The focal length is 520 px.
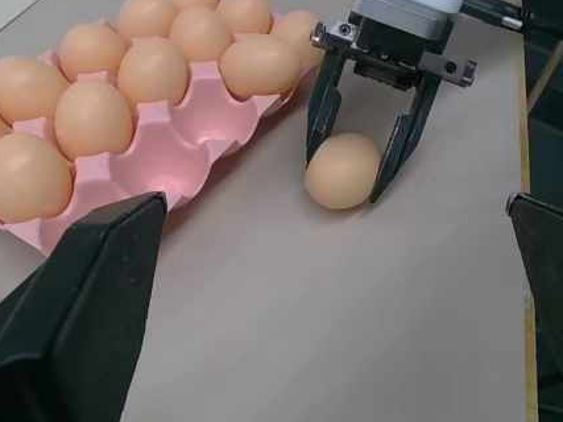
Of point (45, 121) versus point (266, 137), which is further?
point (266, 137)

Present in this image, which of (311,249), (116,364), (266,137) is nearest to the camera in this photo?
(116,364)

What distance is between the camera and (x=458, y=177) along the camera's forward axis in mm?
306

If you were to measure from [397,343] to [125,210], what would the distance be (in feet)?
0.597

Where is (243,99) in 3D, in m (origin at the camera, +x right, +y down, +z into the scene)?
(-0.022, -0.066, 0.302)

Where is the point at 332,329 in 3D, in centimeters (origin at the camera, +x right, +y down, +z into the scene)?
(2.4, 5.4, 24.2)

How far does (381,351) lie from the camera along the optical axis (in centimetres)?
23.6

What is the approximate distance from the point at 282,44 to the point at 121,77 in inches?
3.63

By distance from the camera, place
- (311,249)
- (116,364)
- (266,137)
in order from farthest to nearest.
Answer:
(266,137), (311,249), (116,364)

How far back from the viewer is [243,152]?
1.013ft

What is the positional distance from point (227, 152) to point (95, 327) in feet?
0.677

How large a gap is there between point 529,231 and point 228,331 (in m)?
0.164

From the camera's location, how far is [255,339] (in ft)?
0.775

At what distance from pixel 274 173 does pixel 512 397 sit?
16.4 cm

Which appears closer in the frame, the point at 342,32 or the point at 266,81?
the point at 342,32

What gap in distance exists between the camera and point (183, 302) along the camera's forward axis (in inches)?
9.66

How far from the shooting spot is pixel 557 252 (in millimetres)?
88

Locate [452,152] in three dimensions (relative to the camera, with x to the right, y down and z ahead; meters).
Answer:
(0.107, -0.037, 0.320)

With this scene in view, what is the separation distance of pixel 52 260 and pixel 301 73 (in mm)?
253

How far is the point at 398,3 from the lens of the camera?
0.216 metres

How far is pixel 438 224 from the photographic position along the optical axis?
0.283 metres

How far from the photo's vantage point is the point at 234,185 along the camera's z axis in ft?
0.959

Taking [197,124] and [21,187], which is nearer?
[21,187]
